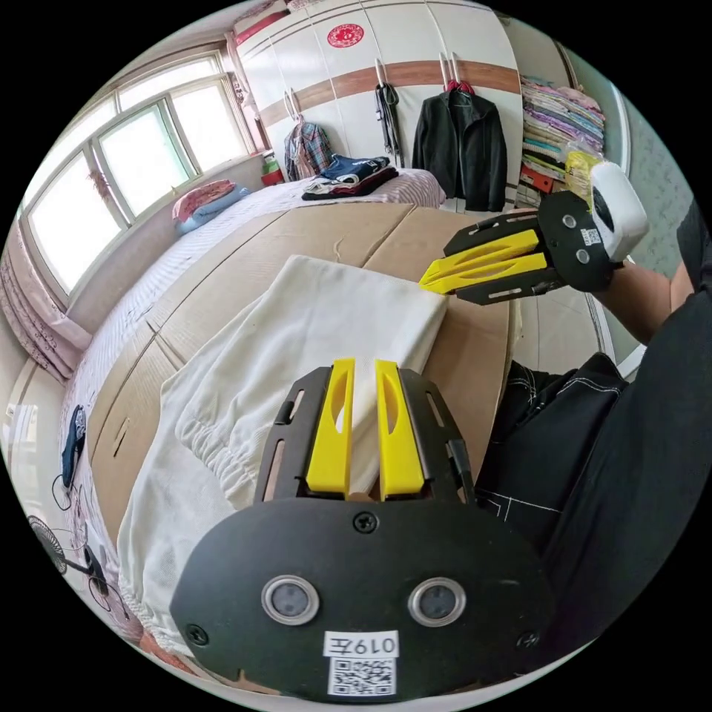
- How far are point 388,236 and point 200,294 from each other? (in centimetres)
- 72 centimetres
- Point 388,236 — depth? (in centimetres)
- 57 centimetres
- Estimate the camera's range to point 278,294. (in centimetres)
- 45 centimetres
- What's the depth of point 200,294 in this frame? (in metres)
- 0.65 metres
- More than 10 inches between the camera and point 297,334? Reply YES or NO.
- YES
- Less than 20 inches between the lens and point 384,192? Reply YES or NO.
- NO
